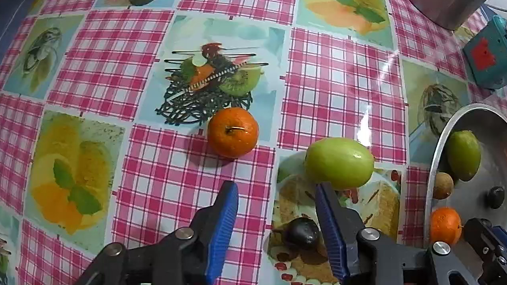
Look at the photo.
width check, the orange at 233,130 vs 0.7 inches: is it wider
Answer yes or no. Yes.
Along the viewing direction, how far away is the green apple at 342,161? Around 6 inches.
